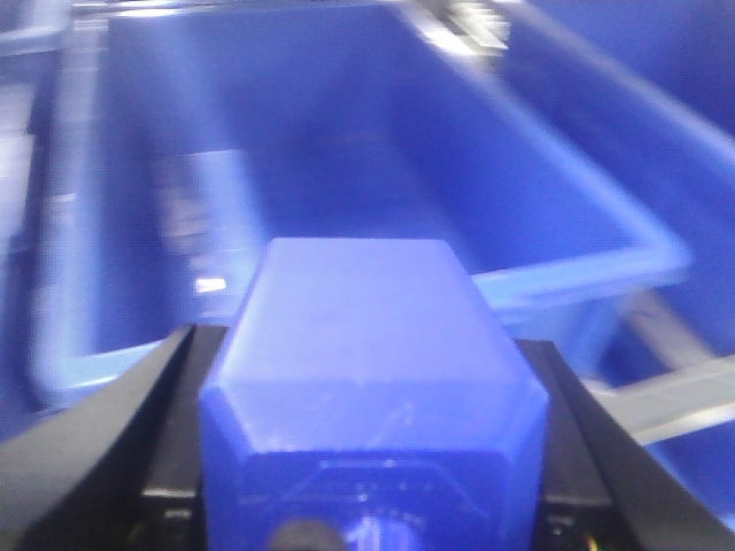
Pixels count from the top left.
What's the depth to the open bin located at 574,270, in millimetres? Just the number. 359
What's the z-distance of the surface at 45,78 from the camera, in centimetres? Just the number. 52.1
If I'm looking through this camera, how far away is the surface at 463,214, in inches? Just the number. 23.2
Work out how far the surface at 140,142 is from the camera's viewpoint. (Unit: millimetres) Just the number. 580
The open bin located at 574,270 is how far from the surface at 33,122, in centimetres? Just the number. 43.1
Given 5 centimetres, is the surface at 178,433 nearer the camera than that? no
